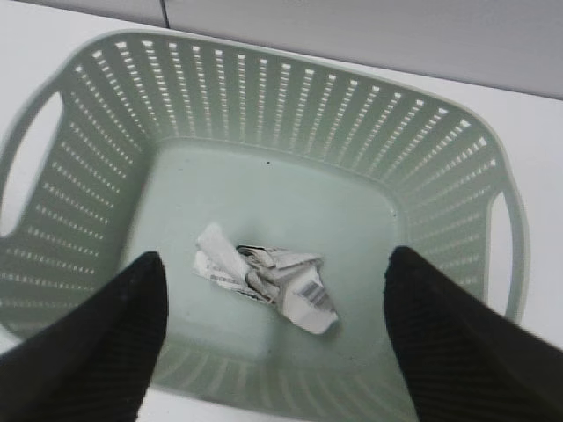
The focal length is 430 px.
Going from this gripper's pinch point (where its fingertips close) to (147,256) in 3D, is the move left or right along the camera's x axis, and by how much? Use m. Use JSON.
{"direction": "left", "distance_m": 0.034}

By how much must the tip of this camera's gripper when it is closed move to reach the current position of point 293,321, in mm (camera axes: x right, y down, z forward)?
(7, 43, 113)

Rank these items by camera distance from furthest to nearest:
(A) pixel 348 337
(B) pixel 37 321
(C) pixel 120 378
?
(A) pixel 348 337
(B) pixel 37 321
(C) pixel 120 378

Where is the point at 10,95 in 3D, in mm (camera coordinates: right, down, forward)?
(-163, -60, 261)

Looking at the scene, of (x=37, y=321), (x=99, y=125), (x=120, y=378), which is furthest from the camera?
(x=99, y=125)

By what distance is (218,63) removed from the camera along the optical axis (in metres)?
0.206

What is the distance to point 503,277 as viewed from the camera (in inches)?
10.25

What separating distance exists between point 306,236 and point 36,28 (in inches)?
8.97

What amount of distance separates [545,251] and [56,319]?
27.5 cm

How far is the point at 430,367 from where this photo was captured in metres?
0.089

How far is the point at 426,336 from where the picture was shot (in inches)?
3.56

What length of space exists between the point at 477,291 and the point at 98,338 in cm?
16.0

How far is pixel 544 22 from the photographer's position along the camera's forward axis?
0.254 m

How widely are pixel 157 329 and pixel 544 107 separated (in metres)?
0.306

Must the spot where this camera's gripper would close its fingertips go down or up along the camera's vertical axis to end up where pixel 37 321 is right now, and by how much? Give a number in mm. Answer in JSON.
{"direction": "down", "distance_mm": 29}

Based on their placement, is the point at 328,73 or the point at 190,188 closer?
the point at 328,73

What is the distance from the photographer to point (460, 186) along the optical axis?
20.9 centimetres

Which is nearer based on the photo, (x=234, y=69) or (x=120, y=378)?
(x=120, y=378)

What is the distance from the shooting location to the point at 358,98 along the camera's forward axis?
8.12 inches

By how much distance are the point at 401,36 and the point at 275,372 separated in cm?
22.0

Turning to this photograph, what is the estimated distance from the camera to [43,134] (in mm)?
255

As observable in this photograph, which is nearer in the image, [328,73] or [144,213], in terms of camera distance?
[328,73]

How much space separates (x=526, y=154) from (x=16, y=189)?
0.314 metres

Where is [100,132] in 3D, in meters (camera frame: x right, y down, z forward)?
(-0.093, -0.032, 0.221)

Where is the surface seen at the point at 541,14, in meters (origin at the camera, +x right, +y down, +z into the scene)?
(0.148, -0.103, 0.249)

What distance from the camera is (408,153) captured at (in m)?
0.226

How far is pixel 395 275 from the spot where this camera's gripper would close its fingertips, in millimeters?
33
